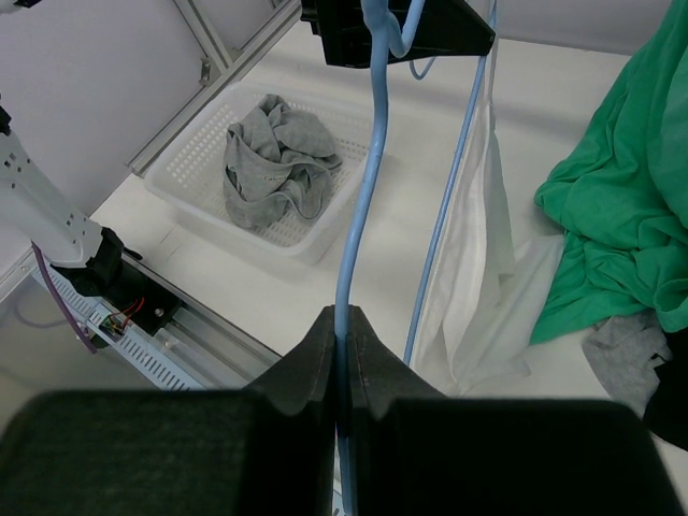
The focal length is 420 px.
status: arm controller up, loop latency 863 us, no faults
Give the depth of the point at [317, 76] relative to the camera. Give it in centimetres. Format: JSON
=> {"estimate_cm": 87.0}
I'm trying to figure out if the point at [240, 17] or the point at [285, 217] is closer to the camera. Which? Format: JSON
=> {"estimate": "point at [285, 217]"}
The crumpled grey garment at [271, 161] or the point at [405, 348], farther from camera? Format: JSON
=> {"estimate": "crumpled grey garment at [271, 161]"}
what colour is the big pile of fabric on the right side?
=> green
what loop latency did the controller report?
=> The controller reported a loop latency of 863 us.
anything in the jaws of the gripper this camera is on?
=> a light blue cable or cord
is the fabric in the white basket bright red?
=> No, the fabric in the white basket is grey.
